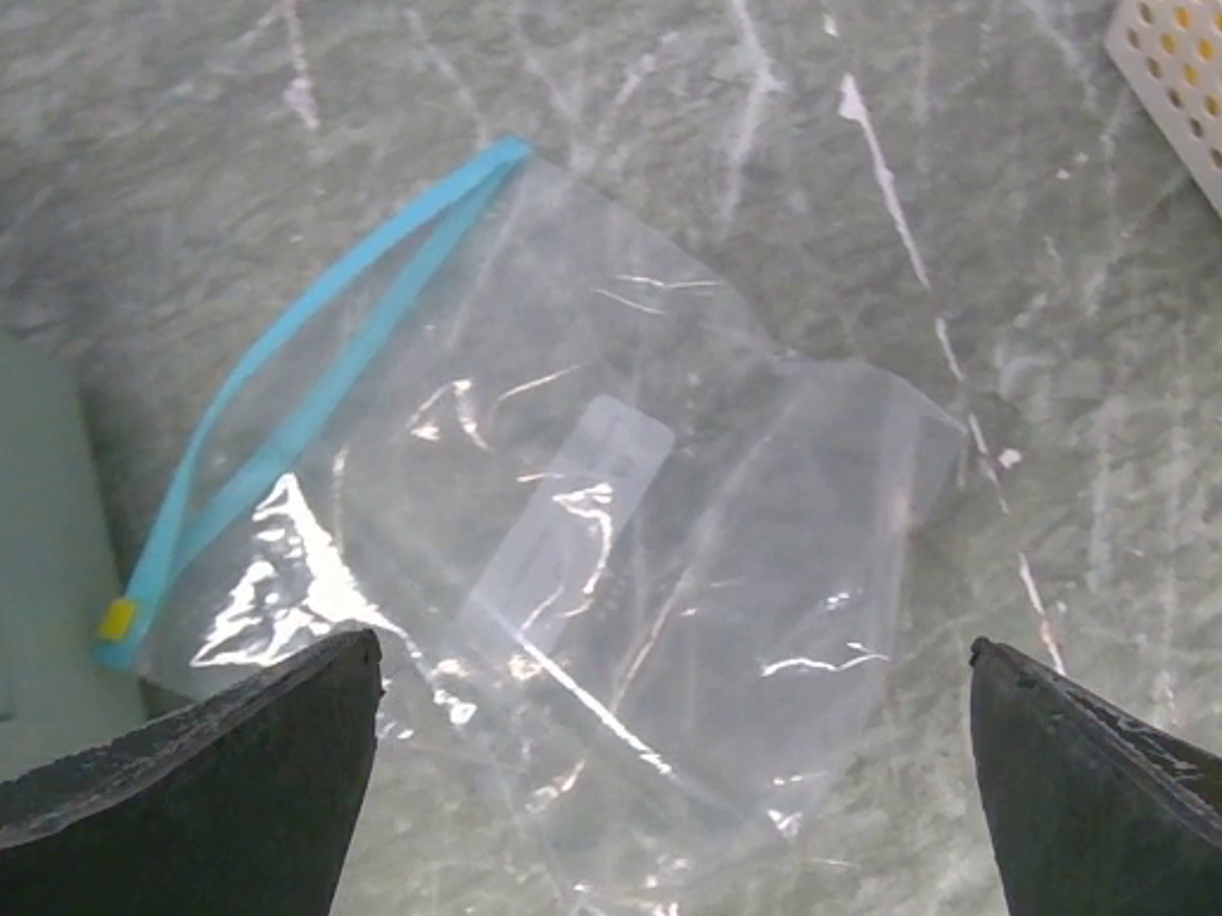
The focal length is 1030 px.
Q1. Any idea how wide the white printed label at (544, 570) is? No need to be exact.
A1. 0.04 m

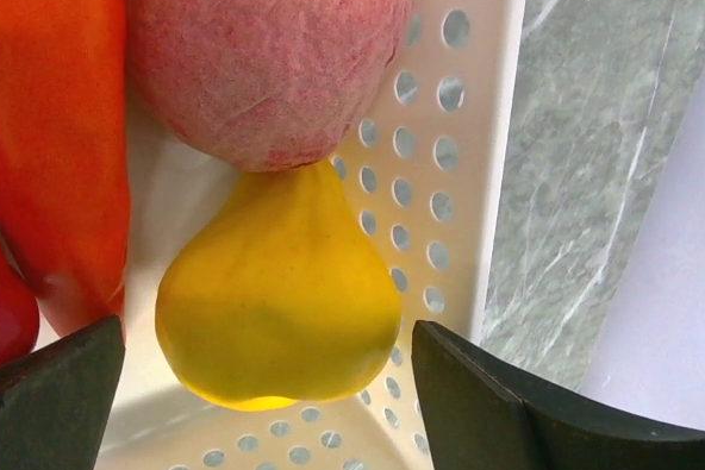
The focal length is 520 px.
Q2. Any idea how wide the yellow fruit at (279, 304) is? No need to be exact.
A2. 0.07 m

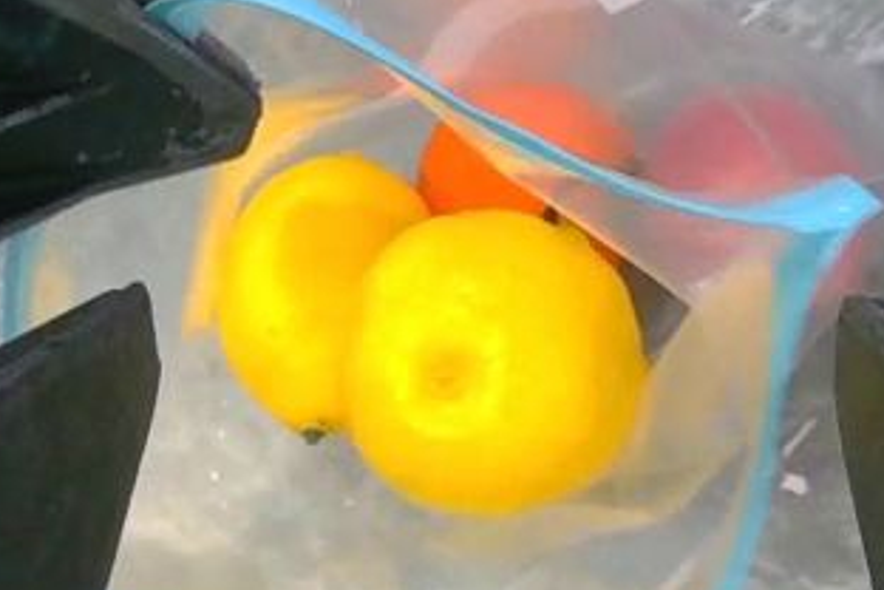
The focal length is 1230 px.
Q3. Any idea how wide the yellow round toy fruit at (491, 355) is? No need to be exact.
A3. 0.07 m

